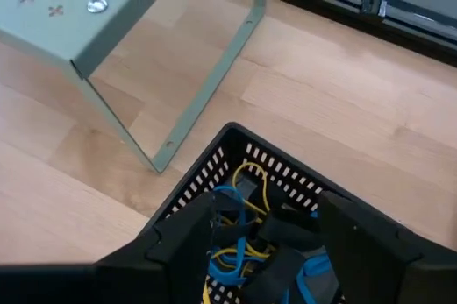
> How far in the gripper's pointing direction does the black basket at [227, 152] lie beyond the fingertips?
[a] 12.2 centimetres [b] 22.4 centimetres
[a]
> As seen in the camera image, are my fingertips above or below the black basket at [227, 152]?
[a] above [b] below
[b]
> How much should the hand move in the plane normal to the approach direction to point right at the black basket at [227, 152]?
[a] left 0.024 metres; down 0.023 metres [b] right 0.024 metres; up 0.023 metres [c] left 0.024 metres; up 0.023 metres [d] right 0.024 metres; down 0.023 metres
[a]
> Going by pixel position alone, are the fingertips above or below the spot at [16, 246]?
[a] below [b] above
[b]
